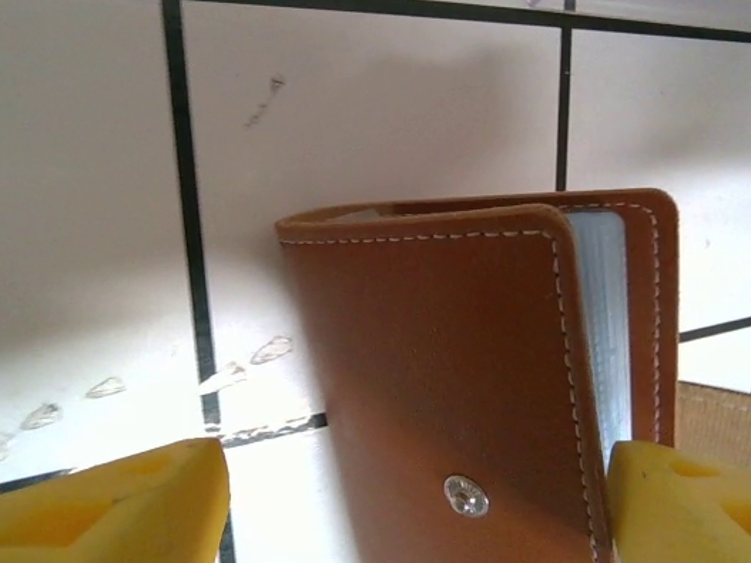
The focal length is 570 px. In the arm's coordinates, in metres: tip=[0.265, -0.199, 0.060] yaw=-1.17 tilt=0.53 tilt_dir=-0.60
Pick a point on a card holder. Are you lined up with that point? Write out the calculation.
Card holder: pixel (453, 372)
Spot straight below the gripper: (361, 407)
Gap right in the image: about 0.008 m
Gap up in the image: about 0.015 m
Image right, in the arm's axes = (cos(yaw), sin(yaw)) = (cos(-1.17), sin(-1.17)) = (0.390, -0.921)
Image up, in the arm's axes = (-sin(yaw), cos(yaw)) = (0.921, 0.390)
Move = gap right * image right + gap up * image up = 0.008 * (0.390, -0.921) + 0.015 * (0.921, 0.390) = (0.017, -0.002) m
Target = tip + move = (0.265, -0.199) + (0.017, -0.002) = (0.282, -0.201) m
Distance to move = sqrt(0.017^2 + (-0.002)^2) = 0.017 m
Lined up (within 0.02 m)? 0.017 < 0.02, so yes
